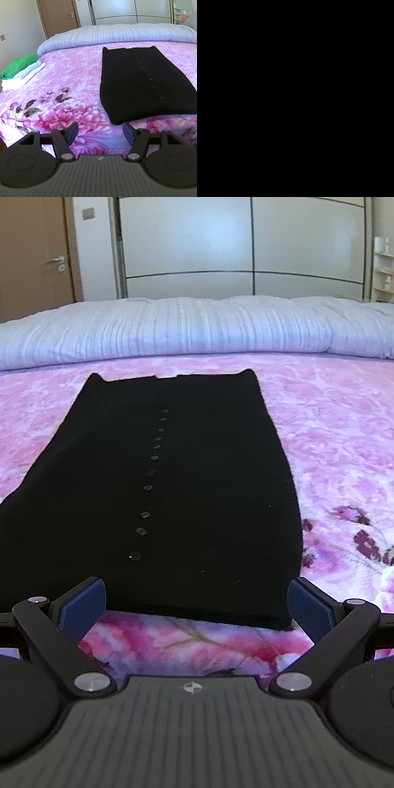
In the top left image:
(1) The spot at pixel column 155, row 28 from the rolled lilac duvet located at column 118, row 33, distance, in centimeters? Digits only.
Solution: 41.5
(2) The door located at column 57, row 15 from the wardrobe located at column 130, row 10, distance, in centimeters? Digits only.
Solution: 156.6
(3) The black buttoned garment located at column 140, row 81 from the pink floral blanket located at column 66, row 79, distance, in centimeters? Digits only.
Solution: 37.1
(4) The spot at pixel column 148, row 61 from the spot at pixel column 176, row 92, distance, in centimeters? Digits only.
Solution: 31.6
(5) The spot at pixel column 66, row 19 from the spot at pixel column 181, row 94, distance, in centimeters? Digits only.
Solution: 254.3
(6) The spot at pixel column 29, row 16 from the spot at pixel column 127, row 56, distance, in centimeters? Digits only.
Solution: 236.3
